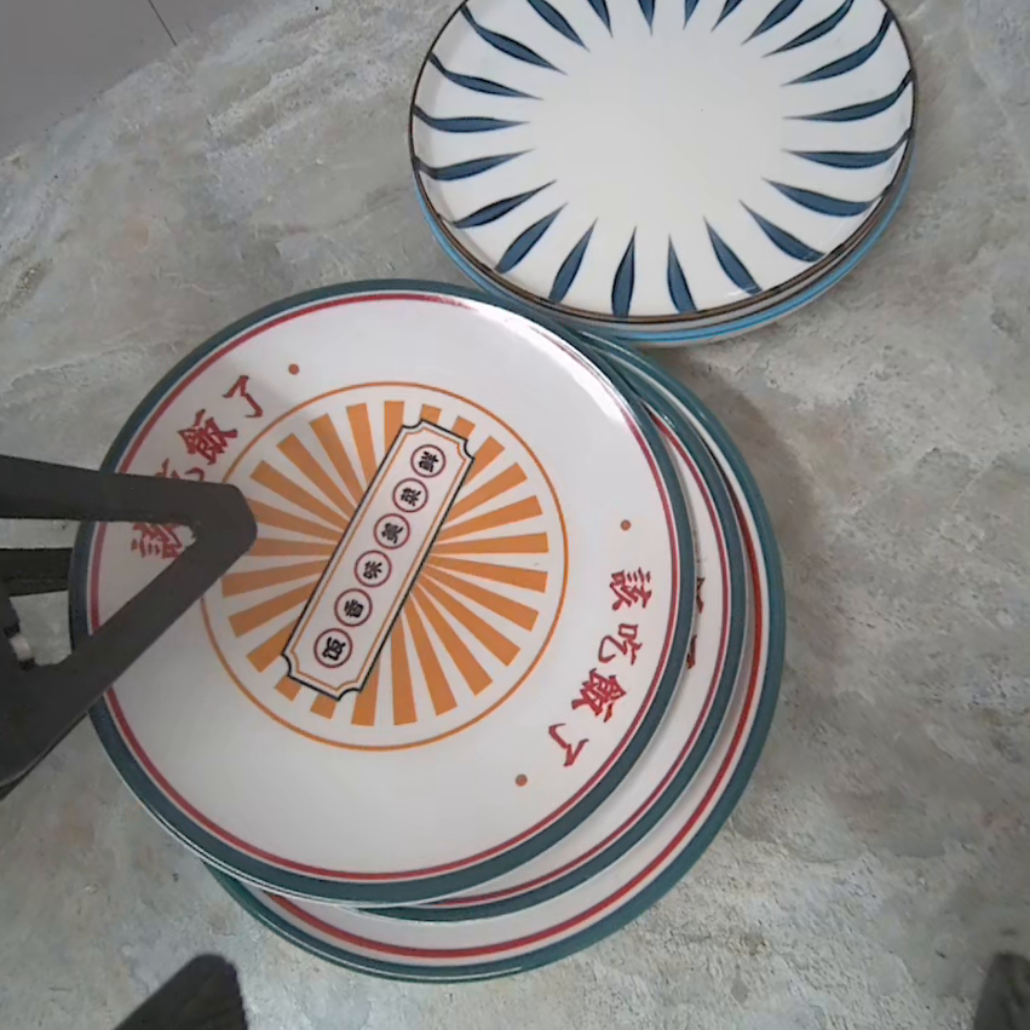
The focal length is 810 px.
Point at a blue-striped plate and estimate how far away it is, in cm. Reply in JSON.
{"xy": [663, 121], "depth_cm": 33.8}
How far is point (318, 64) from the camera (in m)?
0.393
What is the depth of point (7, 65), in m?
0.421
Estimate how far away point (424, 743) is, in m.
0.238
